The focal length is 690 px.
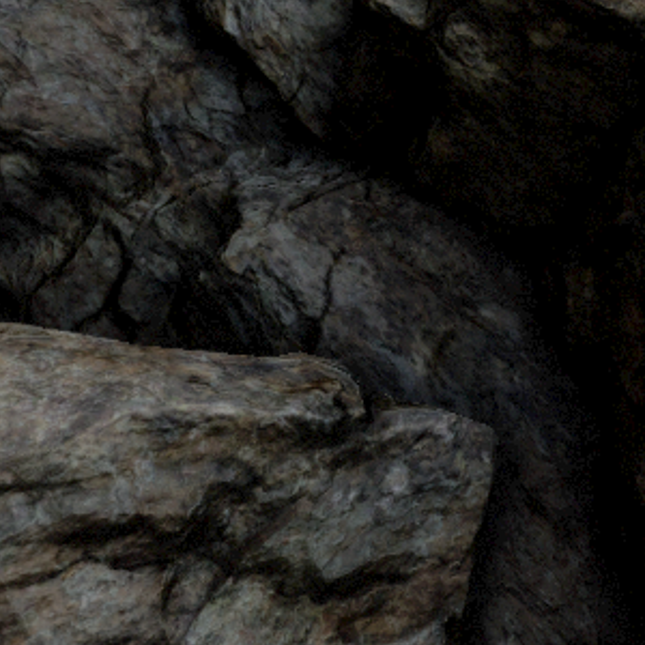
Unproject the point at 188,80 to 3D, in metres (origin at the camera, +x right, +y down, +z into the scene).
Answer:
(-1.16, -2.14, 5.96)

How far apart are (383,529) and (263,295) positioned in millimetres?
1916

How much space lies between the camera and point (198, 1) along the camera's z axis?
6050 mm

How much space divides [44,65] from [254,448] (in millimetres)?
4462

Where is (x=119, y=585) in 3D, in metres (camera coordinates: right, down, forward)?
(-0.79, 1.03, 3.02)

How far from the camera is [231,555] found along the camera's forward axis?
3231 millimetres

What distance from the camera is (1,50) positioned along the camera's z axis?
5991 millimetres

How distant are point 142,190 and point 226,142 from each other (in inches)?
30.9

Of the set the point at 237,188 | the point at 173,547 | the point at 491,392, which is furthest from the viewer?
the point at 237,188

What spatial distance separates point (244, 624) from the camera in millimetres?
3245

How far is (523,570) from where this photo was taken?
427 cm

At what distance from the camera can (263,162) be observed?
568 cm

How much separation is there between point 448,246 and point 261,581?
2.62 metres

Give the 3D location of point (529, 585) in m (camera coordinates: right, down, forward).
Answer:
(1.27, 1.56, 4.25)

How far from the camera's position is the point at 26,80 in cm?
593

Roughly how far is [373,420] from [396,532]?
61cm

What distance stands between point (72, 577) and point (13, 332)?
1.06 m

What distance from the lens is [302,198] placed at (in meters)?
5.11

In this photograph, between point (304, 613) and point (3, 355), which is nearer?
point (3, 355)

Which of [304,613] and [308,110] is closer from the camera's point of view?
[304,613]

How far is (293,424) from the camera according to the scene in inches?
126

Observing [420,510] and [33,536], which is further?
[420,510]

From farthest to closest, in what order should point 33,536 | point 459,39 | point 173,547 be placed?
point 459,39 > point 173,547 > point 33,536
